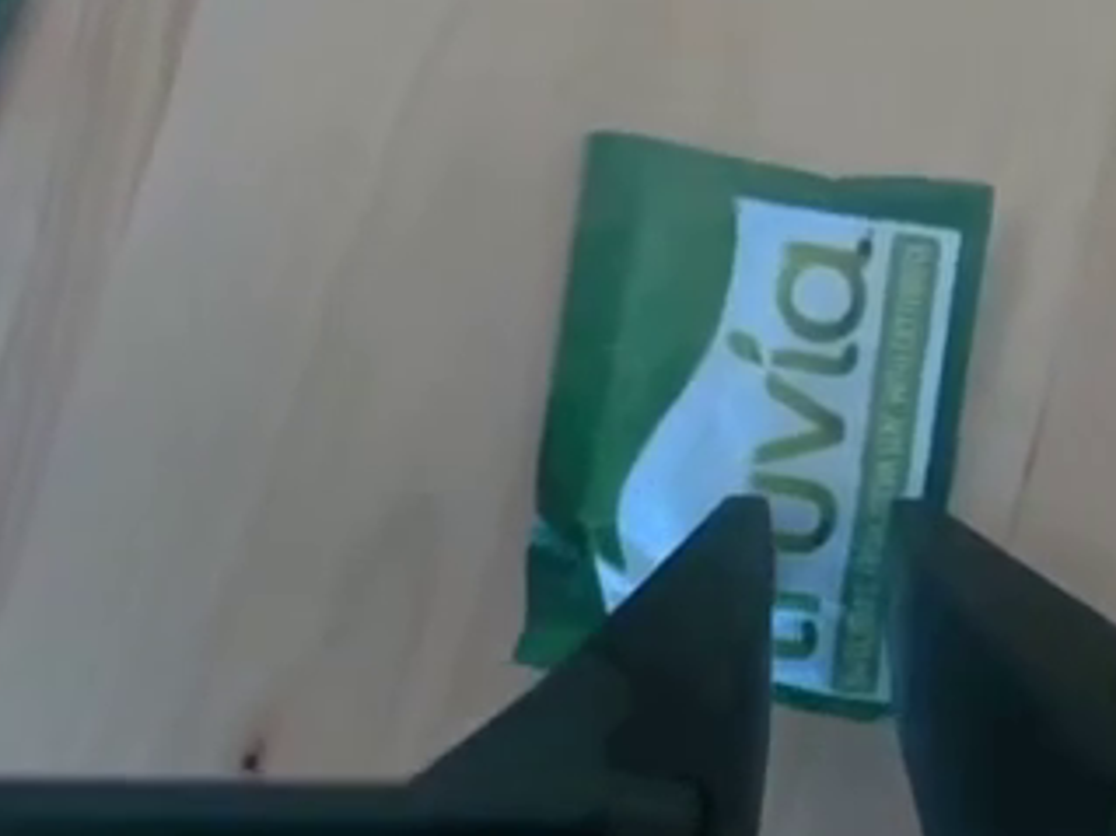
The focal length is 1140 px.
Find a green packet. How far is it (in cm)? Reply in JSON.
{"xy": [771, 285], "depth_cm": 11.0}
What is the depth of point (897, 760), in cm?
10.6
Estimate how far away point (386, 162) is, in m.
0.11
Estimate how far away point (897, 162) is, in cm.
11.2
